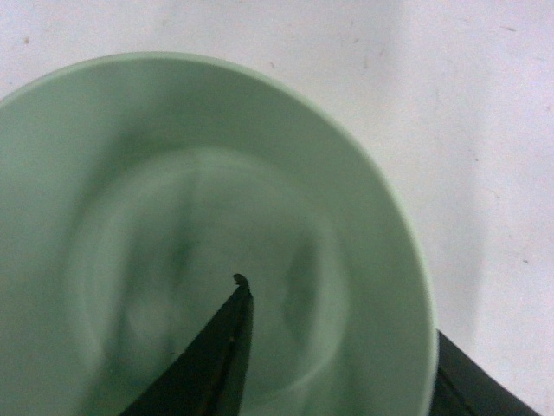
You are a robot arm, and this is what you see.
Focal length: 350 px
### Please compute the straight-line distance between the spot at (125, 343) and the green bowl at (190, 217).
(a) 2.8 inches
(b) 4.2 inches
(c) 1.8 inches
(c)

### the spot at (200, 394) or the spot at (36, 257) nearer to camera
(a) the spot at (36, 257)
(b) the spot at (200, 394)
(b)

### At what distance from the camera does the spot at (125, 343) appear?
(a) 4.4 inches
(b) 8.0 inches
(a)

### Can you see whether the green bowl at (190, 217) or the spot at (270, 86) is farther from the camera?
(a) the green bowl at (190, 217)
(b) the spot at (270, 86)
(a)

### Compute the depth of the spot at (308, 381) in camera coordinates.
(a) 4.3 inches
(b) 6.7 inches
(a)

